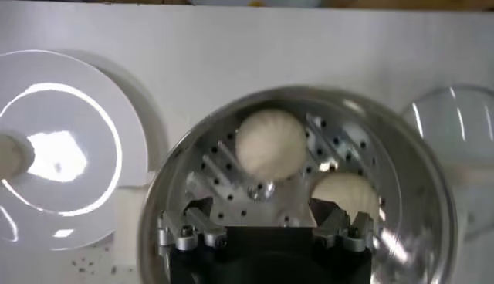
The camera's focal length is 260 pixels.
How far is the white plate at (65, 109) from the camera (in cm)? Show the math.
True size ≈ 31.5 cm
Edges: (74, 59), (74, 248)
Apparent size = 248 − 59 = 189 px
Depth = focal length × true size ÷ apparent size = 260 × 31.5 ÷ 189 = 43.3 cm
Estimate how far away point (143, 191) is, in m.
0.25
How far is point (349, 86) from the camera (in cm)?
44.0
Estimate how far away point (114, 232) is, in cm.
25.4
